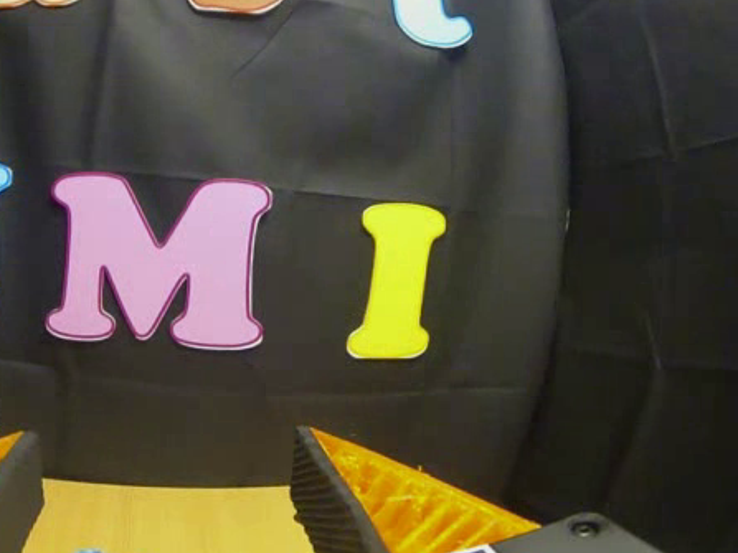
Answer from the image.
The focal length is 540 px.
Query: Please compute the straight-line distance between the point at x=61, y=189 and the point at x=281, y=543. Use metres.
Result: 0.710 metres
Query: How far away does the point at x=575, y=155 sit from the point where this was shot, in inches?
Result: 42.1 inches
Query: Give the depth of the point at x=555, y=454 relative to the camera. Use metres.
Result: 0.977 metres
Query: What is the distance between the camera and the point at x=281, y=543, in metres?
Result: 0.664 metres
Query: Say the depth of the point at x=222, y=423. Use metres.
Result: 0.824 metres
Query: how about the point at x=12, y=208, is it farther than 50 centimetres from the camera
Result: yes
